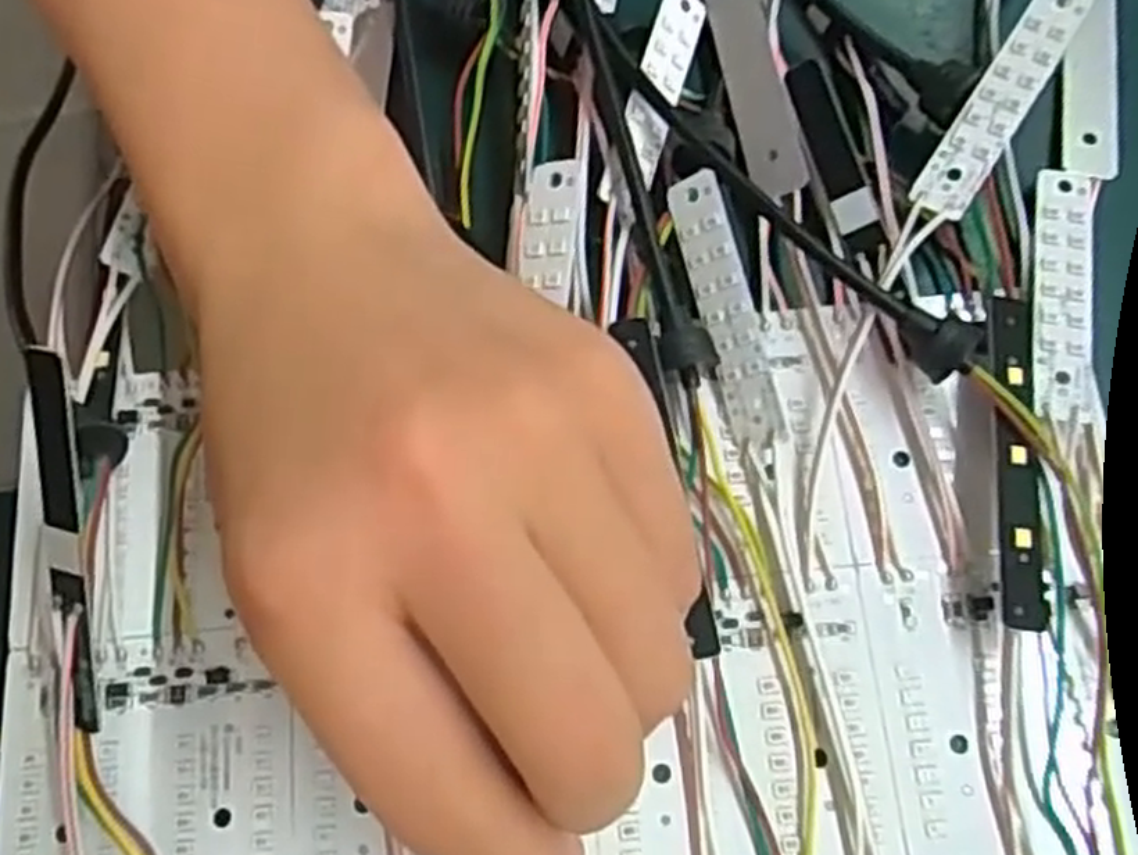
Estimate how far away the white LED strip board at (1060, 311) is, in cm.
22.6
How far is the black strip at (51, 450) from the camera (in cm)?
18.0
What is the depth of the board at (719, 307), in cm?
22.4
